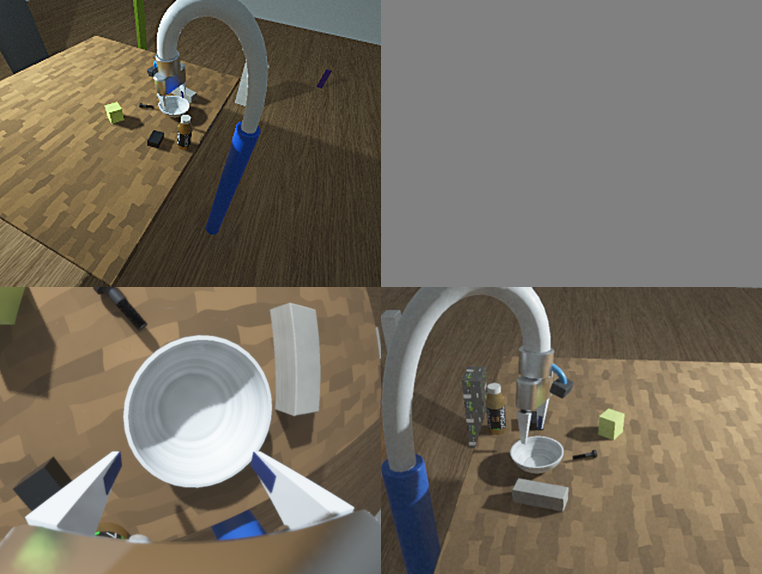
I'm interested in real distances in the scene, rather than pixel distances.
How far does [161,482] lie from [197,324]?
0.508 feet

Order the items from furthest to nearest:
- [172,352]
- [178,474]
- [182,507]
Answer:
[182,507], [178,474], [172,352]

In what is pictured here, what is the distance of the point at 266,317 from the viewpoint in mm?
167

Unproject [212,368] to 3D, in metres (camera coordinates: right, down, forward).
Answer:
(0.019, -0.052, 0.160)

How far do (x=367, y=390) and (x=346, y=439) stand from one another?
0.335 ft

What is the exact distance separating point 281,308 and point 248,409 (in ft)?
0.344

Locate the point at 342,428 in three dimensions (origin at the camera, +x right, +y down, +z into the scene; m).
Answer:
(0.241, -0.002, 0.246)

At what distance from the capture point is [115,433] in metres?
0.165

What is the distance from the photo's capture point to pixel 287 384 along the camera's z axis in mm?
171

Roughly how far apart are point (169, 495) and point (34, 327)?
0.702 feet

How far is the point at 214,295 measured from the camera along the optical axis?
150 mm

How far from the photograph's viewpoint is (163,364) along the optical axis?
139 millimetres

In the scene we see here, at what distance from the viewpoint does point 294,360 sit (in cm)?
15.4

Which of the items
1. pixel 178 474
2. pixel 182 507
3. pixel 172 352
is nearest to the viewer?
pixel 172 352

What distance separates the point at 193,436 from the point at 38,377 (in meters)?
0.153

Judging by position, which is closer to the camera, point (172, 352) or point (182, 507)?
point (172, 352)

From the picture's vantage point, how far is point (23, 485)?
133 mm

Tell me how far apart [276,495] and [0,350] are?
9.76 inches

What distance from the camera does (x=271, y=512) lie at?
63.03 inches

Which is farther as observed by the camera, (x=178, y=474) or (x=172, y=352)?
(x=178, y=474)

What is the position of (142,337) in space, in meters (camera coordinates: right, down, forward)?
(-0.039, -0.077, 0.147)

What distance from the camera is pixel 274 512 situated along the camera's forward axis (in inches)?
63.72
